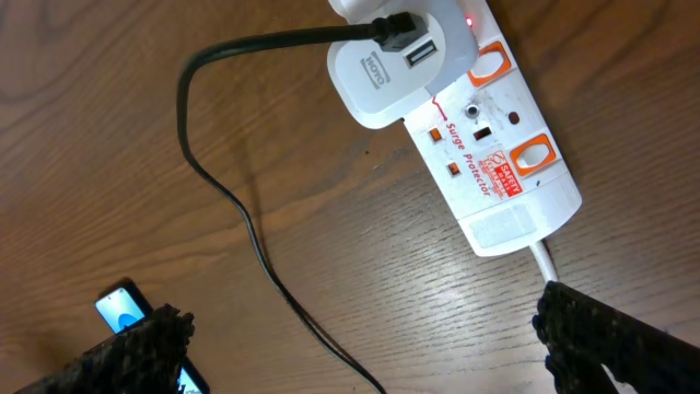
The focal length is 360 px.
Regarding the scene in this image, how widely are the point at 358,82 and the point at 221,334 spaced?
0.30 m

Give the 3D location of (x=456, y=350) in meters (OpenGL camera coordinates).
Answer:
(0.085, -0.121, -0.274)

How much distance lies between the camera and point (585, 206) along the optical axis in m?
0.21

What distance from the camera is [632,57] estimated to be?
18.3 centimetres

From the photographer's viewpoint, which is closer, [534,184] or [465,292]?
[534,184]

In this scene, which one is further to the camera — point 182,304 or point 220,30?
point 182,304

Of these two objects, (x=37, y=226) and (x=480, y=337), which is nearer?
(x=480, y=337)

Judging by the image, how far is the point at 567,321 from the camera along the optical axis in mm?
80

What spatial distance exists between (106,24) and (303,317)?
293 millimetres

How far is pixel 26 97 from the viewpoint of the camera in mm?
342

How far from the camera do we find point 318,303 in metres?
0.30

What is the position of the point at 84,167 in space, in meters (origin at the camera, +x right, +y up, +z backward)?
(-0.259, 0.027, -0.348)

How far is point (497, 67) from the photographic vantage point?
18.4 centimetres

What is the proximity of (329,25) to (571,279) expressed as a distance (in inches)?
8.91

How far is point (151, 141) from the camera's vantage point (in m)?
0.31

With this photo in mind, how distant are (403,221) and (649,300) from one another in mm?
158

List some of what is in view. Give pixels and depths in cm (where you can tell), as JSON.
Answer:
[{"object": "small red light", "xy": [470, 21]}, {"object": "socket", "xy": [492, 164], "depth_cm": 19.7}]

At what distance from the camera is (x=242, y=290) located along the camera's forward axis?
33.0 cm
